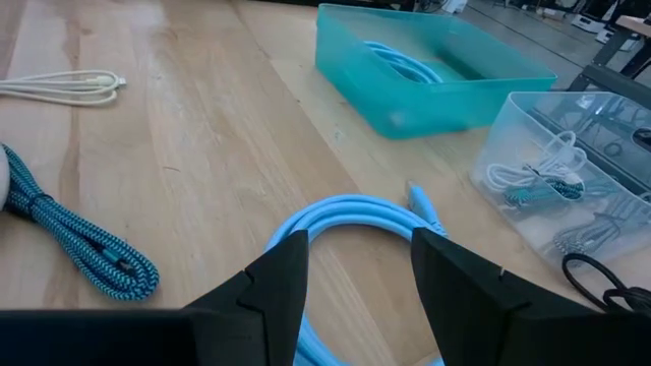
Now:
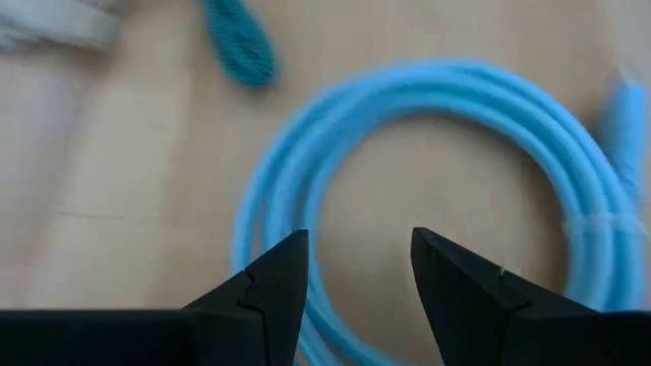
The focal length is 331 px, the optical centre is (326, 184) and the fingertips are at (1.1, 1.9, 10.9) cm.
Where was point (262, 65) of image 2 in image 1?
[142, 282]
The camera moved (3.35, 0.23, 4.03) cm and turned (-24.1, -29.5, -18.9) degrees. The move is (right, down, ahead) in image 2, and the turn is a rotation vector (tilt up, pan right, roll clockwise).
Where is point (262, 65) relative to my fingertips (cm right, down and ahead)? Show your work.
Match in image 1: (142, 282)
Lens distortion: small
Corrected for the turn = (142, 282) rotated by (24.1, 29.5, 18.9) degrees = (332, 106)
Parallax in x = 332 - 262 = 70 px
Pixels from centre = 332 - 326 = 6 px
Depth = (focal length · move right - pixels from centre · move ahead) / parallax = (331 · 3.35 - 6 · 4.03) / 70 = (1108.85 - 24.18) / 70 = 1084.67 / 70 = 15.5 cm
Right of the camera = (x - centre x) · depth / focal length = (262 - 326) · 15.5 / 331 = -3.0 cm
Down from the camera = (y - centre y) · depth / focal length = (65 - 184) · 15.5 / 331 = -5.6 cm
From the fingertips = (right, down, depth) - fingertips = (-3.0, -5.6, 15.5) - (1.1, 1.9, 10.9) = (-4.1, -7.5, 4.6) cm
Between the fingers? no
